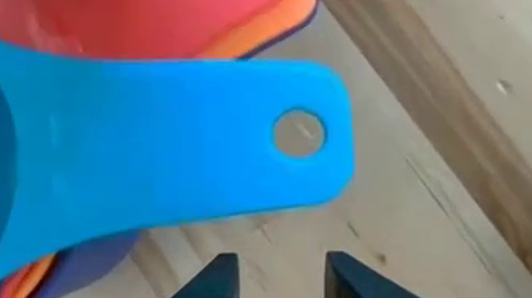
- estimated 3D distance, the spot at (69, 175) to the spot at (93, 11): 3.6 centimetres
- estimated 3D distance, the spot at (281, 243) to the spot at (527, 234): 6.9 centimetres
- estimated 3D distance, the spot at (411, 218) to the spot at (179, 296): 9.0 centimetres
